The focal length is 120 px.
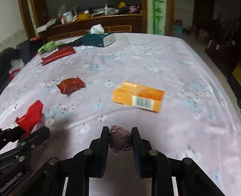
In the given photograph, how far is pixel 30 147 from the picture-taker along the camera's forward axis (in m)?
0.094

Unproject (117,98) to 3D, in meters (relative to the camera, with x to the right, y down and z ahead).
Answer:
(-0.006, 0.002, 0.248)

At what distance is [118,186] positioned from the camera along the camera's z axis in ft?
0.451

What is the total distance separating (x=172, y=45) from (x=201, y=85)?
315mm

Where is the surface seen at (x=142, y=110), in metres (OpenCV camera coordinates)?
(0.046, 0.026, 0.236)

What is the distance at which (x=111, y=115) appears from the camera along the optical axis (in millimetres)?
234

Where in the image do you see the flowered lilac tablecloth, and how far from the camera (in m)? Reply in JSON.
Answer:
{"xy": [177, 68], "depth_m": 0.346}

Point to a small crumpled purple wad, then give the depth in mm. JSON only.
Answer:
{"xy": [120, 138], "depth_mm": 108}

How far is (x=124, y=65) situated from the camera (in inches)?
14.37

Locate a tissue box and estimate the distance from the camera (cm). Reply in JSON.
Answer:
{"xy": [98, 38], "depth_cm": 46.1}

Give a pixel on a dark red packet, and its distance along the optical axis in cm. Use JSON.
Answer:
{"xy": [71, 85], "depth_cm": 27.1}

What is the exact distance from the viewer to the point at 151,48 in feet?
1.505

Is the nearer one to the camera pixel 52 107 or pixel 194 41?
pixel 52 107

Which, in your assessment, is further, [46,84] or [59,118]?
[46,84]

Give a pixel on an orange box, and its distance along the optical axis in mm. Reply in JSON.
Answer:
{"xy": [138, 96], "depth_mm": 224}

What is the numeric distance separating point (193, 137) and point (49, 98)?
0.362 m

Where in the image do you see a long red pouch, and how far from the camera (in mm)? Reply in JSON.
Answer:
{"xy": [57, 55], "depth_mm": 454}

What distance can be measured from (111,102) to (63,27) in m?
1.160

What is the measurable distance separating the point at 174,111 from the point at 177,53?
330mm

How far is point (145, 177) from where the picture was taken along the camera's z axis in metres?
0.064

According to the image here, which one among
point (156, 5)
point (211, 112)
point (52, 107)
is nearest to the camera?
point (211, 112)

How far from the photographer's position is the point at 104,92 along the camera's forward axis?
283 millimetres

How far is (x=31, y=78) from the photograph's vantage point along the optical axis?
0.368 meters
